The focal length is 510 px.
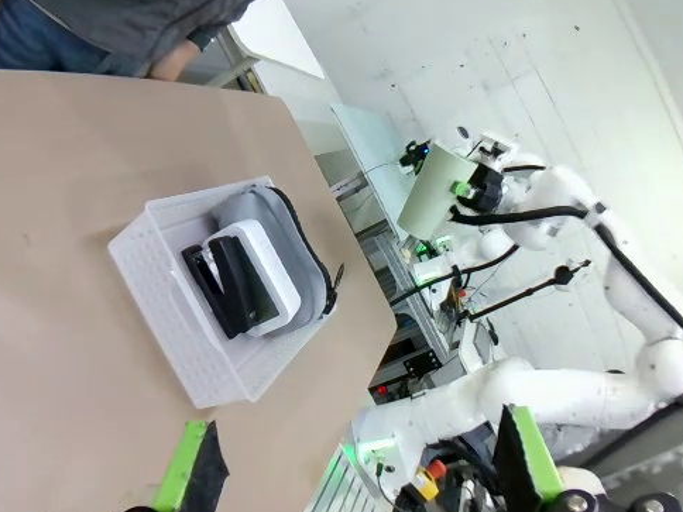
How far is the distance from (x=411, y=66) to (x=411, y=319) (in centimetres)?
169.3

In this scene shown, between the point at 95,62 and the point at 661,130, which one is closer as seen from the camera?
the point at 95,62

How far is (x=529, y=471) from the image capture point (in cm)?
10.5

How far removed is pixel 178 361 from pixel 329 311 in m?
0.238

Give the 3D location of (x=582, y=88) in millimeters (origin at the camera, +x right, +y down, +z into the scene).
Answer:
(1426, -1013, 2699)

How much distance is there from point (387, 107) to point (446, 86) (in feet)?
1.296

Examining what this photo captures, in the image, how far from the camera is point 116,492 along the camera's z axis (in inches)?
14.03

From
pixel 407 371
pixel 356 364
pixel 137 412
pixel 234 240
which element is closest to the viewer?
pixel 137 412

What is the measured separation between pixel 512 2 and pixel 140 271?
118.07 inches

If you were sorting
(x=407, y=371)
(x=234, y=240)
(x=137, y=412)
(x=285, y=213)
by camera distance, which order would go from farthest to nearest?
1. (x=407, y=371)
2. (x=285, y=213)
3. (x=234, y=240)
4. (x=137, y=412)

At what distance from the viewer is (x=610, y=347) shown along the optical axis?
2.923 m

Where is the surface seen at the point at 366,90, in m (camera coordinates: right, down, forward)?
(0.159, -1.049, 3.120)

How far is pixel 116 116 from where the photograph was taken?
0.578 meters

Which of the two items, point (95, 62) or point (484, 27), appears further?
point (484, 27)

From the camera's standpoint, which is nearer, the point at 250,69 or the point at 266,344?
the point at 266,344

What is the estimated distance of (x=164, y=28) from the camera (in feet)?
2.041

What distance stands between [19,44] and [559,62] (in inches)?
114.19

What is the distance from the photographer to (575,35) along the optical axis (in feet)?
8.677

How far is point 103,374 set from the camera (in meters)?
0.406

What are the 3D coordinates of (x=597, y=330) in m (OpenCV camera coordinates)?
(1.627, 0.453, 2.933)

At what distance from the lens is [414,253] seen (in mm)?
2160

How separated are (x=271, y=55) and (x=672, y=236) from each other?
261.3cm

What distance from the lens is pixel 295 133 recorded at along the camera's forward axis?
1140 millimetres
